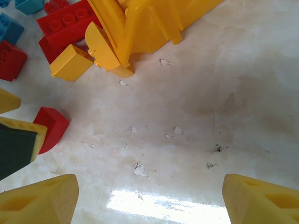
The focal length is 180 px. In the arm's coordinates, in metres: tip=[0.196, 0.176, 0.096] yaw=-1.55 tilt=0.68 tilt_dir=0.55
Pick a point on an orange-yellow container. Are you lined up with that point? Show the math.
Orange-yellow container: pixel (149, 23)
Going straight down, the gripper lands at: (185, 161)
Offset right in the picture ≈ -0.013 m
Offset up in the picture ≈ 0.111 m
Picture right, in the arm's axes = (cos(yaw), sin(yaw)) = (cos(-1.55), sin(-1.55)) = (0.021, -1.000)
Picture up, in the arm's axes = (-sin(yaw), cos(yaw)) = (1.000, 0.021)
Move = offset right × picture right + offset up × picture up = -0.013 × (0.021, -1.000) + 0.111 × (1.000, 0.021) = (0.111, 0.015) m
Target = tip + move = (0.196, 0.176) + (0.111, 0.015) = (0.307, 0.191) m
Distance to move = √(0.111² + 0.015²) = 0.112 m
Lined up (within 0.02 m)? 0.112 ≥ 0.02, so no
